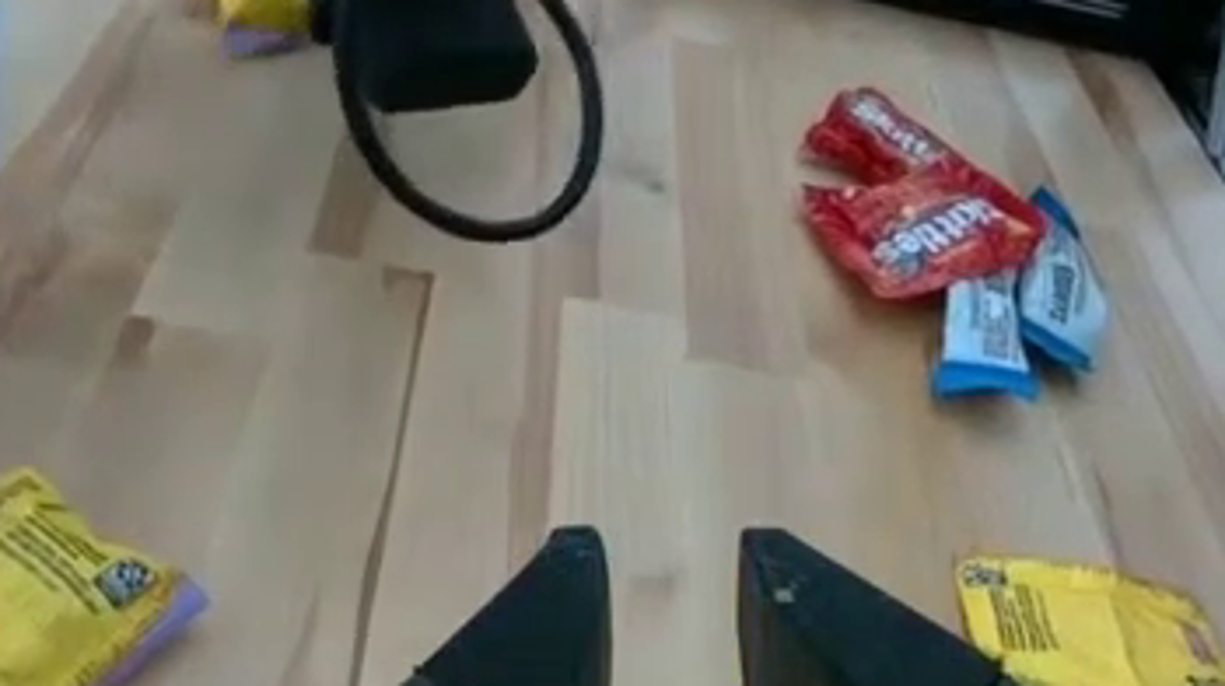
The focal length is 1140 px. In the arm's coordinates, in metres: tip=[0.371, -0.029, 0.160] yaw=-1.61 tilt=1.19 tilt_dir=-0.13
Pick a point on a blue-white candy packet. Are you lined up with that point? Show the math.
Blue-white candy packet: at (1065, 302)
Spot straight below the gripper: below the image
Offset right in the image ≈ 0.203 m
Offset up in the image ≈ 0.258 m
Image right, in the arm's axes = (cos(yaw), sin(yaw)) = (cos(-1.61), sin(-1.61)) = (-0.039, -0.999)
Image up, in the arm's axes = (-sin(yaw), cos(yaw)) = (0.999, -0.039)
Move = offset right * image right + offset up * image up = 0.203 * (-0.039, -0.999) + 0.258 * (0.999, -0.039) = (0.250, -0.213) m
Goal = tip + move = (0.371, -0.029) + (0.250, -0.213) = (0.621, -0.242) m
Distance to move = sqrt(0.250^2 + (-0.213)^2) = 0.328 m
Lined up (within 0.02 m)? 0.328 >= 0.02, so no
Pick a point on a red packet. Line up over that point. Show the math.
Red packet: at (932, 229)
Spot straight below the gripper: below the image
Offset right in the image ≈ 0.155 m
Offset up in the image ≈ 0.284 m
Image right, in the arm's axes = (cos(yaw), sin(yaw)) = (cos(-1.61), sin(-1.61)) = (-0.039, -0.999)
Image up, in the arm's axes = (-sin(yaw), cos(yaw)) = (0.999, -0.039)
Move = offset right * image right + offset up * image up = 0.155 * (-0.039, -0.999) + 0.284 * (0.999, -0.039) = (0.278, -0.166) m
Goal = tip + move = (0.371, -0.029) + (0.278, -0.166) = (0.649, -0.195) m
Distance to move = sqrt(0.278^2 + (-0.166)^2) = 0.324 m
Lined up before the move (within 0.02 m)? 0.324 >= 0.02, so no
